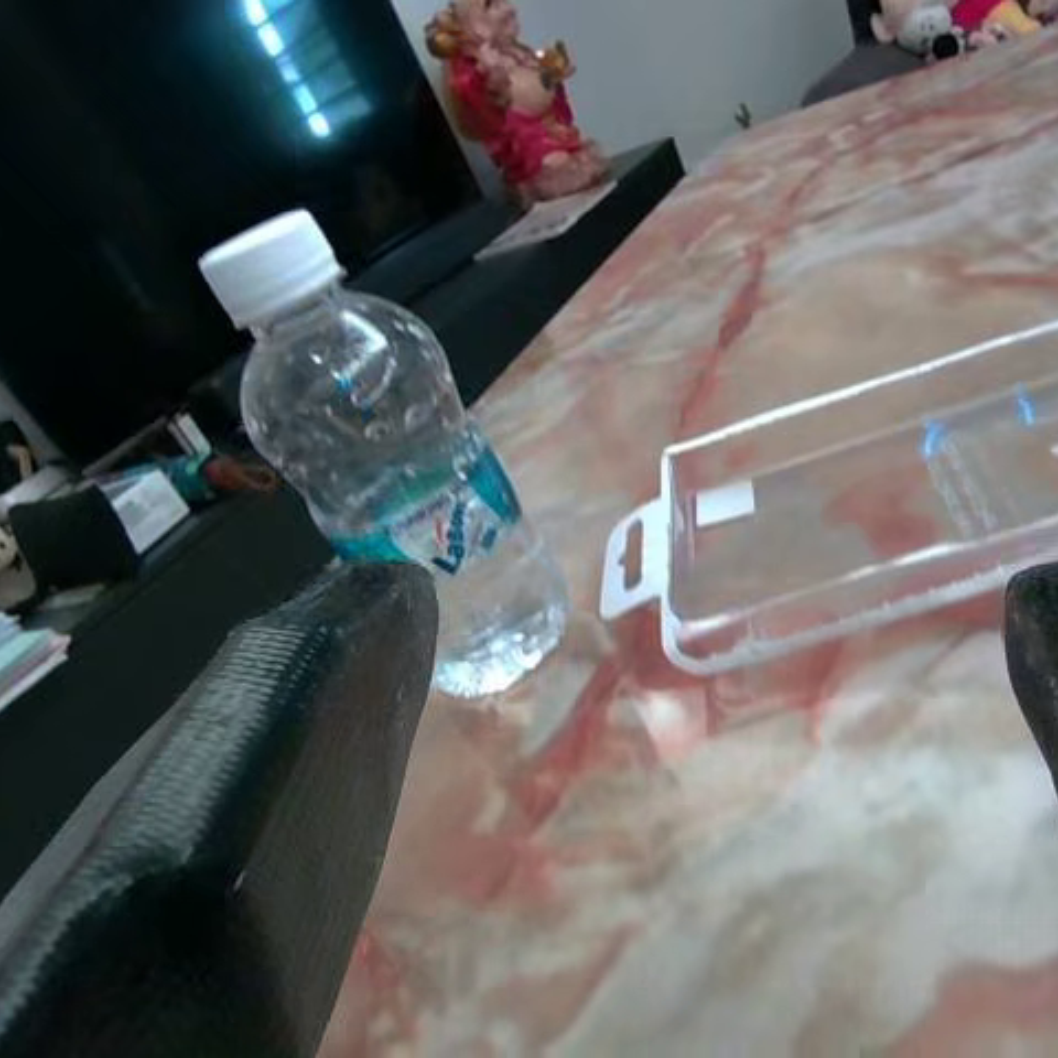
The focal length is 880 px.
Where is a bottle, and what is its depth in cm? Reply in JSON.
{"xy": [351, 406], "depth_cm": 20.5}
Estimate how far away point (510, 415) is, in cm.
42.3
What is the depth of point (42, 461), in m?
1.028
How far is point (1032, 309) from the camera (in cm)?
30.4
